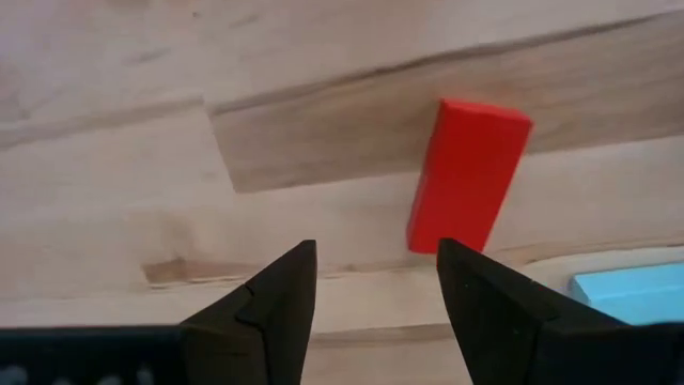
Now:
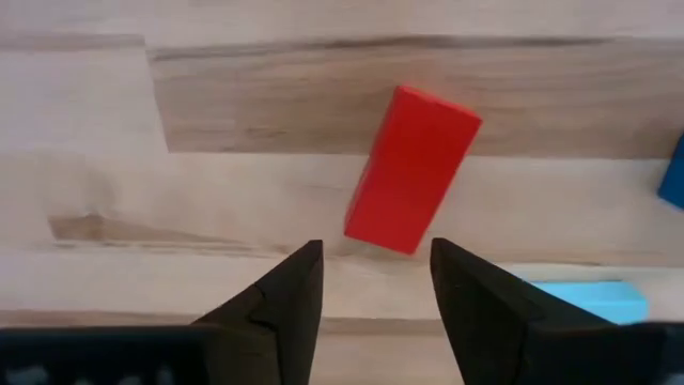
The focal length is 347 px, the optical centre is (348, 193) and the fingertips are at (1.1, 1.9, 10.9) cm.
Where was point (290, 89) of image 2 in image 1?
[337, 121]
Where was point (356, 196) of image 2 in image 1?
[414, 210]
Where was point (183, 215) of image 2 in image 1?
[255, 248]
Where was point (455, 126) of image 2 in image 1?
[506, 130]
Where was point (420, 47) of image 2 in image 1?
[459, 60]
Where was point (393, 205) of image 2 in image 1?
[454, 215]
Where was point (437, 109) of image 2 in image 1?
[483, 117]
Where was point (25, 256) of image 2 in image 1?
[126, 299]
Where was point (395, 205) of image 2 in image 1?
[456, 215]
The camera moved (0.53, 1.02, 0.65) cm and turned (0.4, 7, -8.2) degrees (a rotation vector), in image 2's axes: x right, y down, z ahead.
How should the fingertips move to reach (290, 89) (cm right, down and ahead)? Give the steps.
In image 1: (337, 121)
Lens distortion: small
With the camera's turn undone = (337, 121) rotated by (-0.4, -7, 8.2) degrees = (305, 119)
Disparity in y = 119 − 89 = 30 px
Pixels from centre = 119 − 193 = -74 px
Depth = (focal length × move down − pixels from centre × move ahead) / disparity = (347 × 1.02 − (-74) × 0.65) / 30 = (353.94 − (-48.1)) / 30 = 402.04 / 30 = 13.4 cm
Right of the camera = (x − centre x) × depth / focal length = (290 − 348) × 13.4 / 347 = -2.2 cm
Down from the camera = (y − centre y) × depth / focal length = (89 − 193) × 13.4 / 347 = -4.0 cm
Offset = (right, down, depth) − fingertips = (-2.2, -4.0, 13.4) − (1.1, 1.9, 10.9) = (-3.3, -5.9, 2.5) cm
Would the fingertips close on that exact spot? no
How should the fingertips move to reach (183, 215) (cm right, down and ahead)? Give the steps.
In image 1: (255, 248)
Lens distortion: small
With the camera's turn undone = (255, 248) rotated by (-0.4, -7, 8.2) degrees = (200, 235)
Disparity in y = 235 − 215 = 20 px
Pixels from centre = 235 − 193 = 42 px
Depth = (focal length × move down − pixels from centre × move ahead) / disparity = (347 × 1.02 − 42 × 0.65) / 20 = (353.94 − 27.3) / 20 = 326.64 / 20 = 16.3 cm
Right of the camera = (x − centre x) × depth / focal length = (183 − 348) × 16.3 / 347 = -7.8 cm
Down from the camera = (y − centre y) × depth / focal length = (215 − 193) × 16.3 / 347 = 1.0 cm
Offset = (right, down, depth) − fingertips = (-7.8, 1.0, 16.3) − (1.1, 1.9, 10.9) = (-8.9, -0.9, 5.4) cm
Would the fingertips close on that exact spot? no
